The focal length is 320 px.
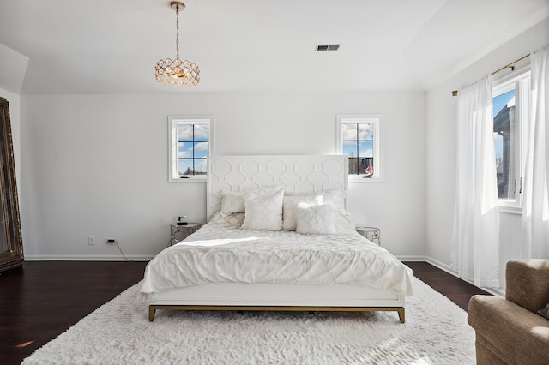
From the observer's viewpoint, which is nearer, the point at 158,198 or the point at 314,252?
the point at 314,252

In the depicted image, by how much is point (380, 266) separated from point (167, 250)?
1.81 m

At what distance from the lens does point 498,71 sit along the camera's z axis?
10.5ft

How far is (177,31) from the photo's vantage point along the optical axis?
11.3 feet

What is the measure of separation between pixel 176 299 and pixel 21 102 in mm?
4314

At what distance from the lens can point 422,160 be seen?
479cm

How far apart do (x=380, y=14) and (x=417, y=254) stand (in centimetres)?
336

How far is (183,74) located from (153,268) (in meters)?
1.73

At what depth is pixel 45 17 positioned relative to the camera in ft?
10.6

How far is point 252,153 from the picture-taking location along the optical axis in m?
4.86

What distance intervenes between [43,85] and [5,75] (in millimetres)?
443

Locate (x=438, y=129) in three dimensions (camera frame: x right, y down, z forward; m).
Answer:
(2.27, -0.73, 4.43)

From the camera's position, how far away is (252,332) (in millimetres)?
2479

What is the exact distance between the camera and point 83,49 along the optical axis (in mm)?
3961

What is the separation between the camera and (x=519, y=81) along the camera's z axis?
3070 millimetres

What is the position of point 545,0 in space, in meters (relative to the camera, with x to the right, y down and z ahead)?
(2.17, -1.46, 2.58)

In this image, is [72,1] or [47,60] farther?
[47,60]

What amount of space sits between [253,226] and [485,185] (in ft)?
8.39

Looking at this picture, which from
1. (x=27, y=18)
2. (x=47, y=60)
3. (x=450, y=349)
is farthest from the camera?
(x=47, y=60)

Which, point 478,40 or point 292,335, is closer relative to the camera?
point 292,335

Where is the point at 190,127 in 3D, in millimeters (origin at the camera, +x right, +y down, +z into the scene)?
(-1329, -871, 5059)

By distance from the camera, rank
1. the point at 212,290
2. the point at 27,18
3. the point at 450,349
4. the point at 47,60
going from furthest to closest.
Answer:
the point at 47,60 → the point at 27,18 → the point at 212,290 → the point at 450,349

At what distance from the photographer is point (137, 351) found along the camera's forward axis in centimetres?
221
